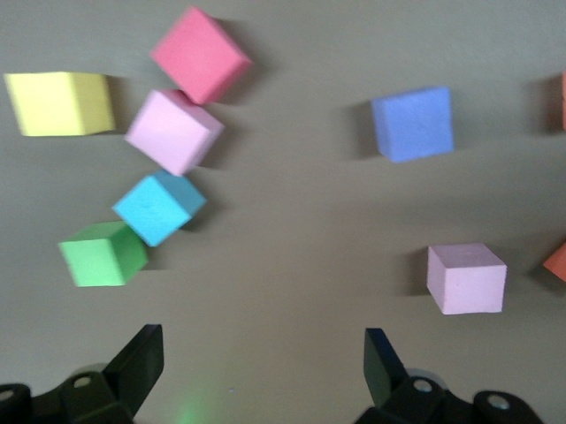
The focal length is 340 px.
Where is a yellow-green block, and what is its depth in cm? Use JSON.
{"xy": [54, 103], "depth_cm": 33.1}
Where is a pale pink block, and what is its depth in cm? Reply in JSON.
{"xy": [172, 128], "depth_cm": 33.1}
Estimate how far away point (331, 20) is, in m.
0.343
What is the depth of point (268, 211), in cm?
41.7
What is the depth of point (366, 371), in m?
0.144
